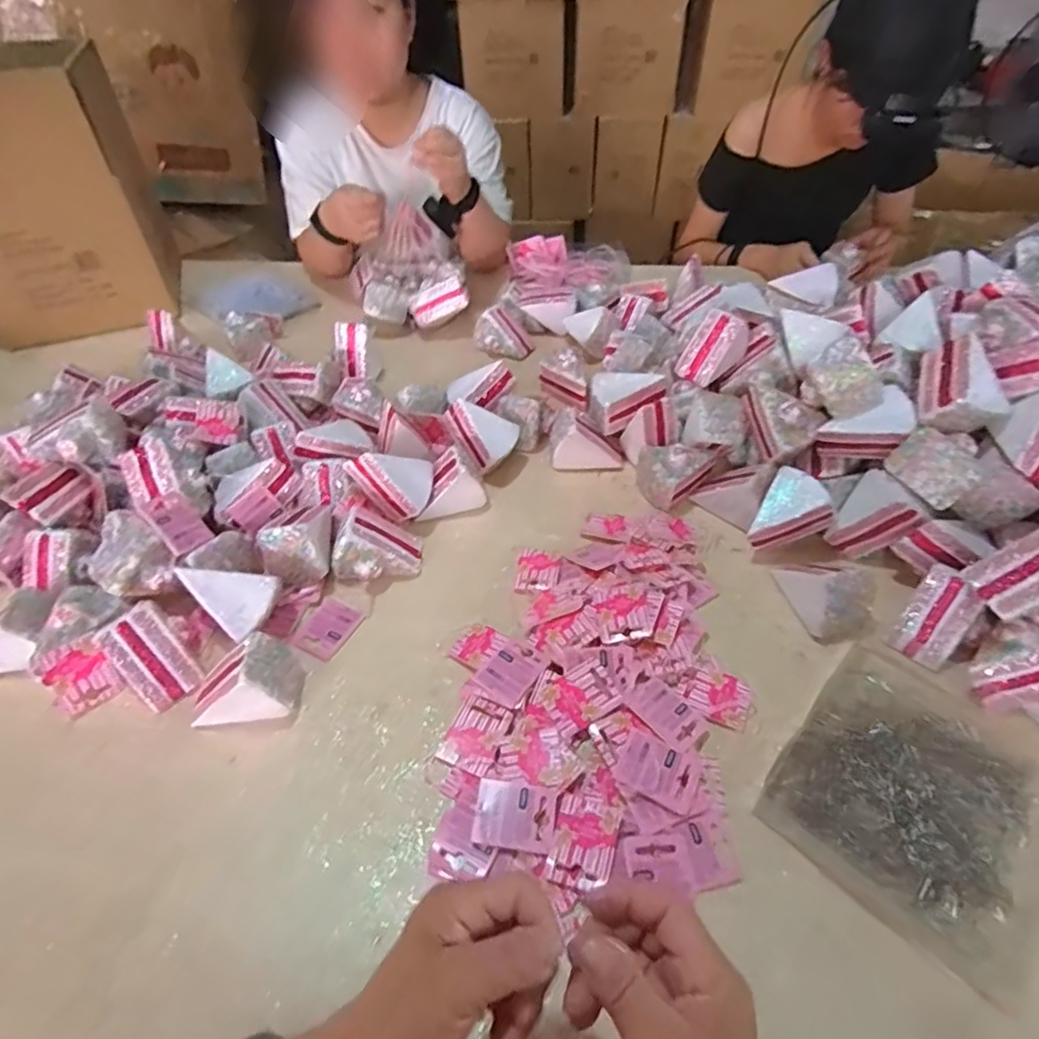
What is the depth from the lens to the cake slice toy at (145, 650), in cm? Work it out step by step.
Opposite edges: (124, 613), (180, 701)
True size across the view ≈ 9.4 cm
Apparent size = √((180 − 124)² + (701 − 613)²) = 104 px
Focal length ≈ 600 px
Distance = focal length × true size / apparent size = 600 × 9.4 / 104 = 54.2 cm
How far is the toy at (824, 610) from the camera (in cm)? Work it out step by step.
Opposite edges: (775, 583), (875, 584)
True size across the view ≈ 9.8 cm
Apparent size = √((875 − 775)² + (584 − 583)²) = 100 px
Distance = focal length × true size / apparent size = 600 × 9.8 / 100 = 58.8 cm
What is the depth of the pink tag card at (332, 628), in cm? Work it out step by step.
Opposite edges: (344, 602), (309, 655)
True size across the view ≈ 6.3 cm
Apparent size = √((344 − 309)² + (655 − 602)²) = 64 px
Distance = focal length × true size / apparent size = 600 × 6.3 / 64 = 59.1 cm
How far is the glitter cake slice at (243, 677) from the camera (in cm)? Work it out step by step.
Opposite edges: (198, 693), (302, 693)
True size across the view ≈ 9.0 cm
Apparent size = 302 − 198 = 104 px
Distance = focal length × true size / apparent size = 600 × 9.0 / 104 = 51.9 cm
